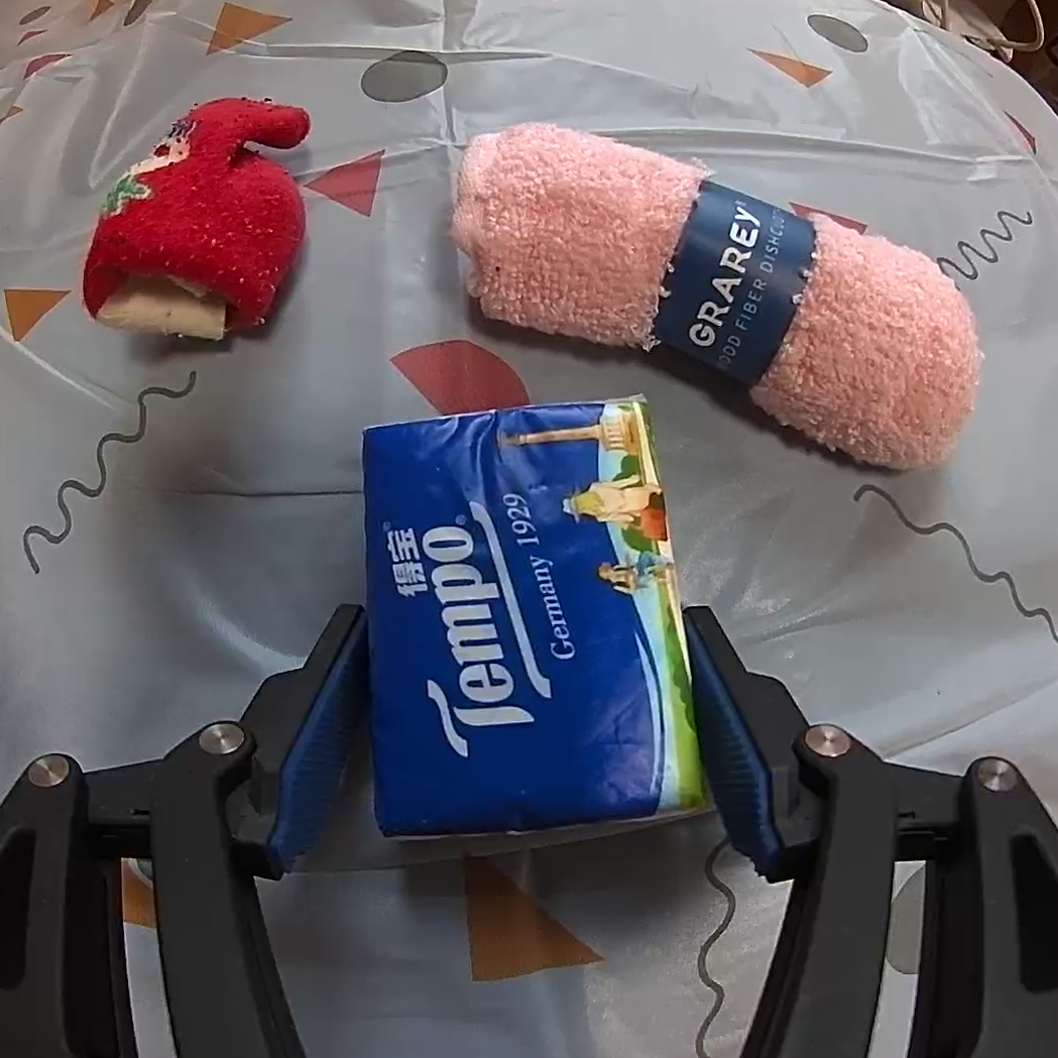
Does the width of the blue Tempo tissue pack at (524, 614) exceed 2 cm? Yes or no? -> Yes
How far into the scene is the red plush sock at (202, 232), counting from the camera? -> 11.0 cm
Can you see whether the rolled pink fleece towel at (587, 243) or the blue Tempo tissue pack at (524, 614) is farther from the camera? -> The rolled pink fleece towel
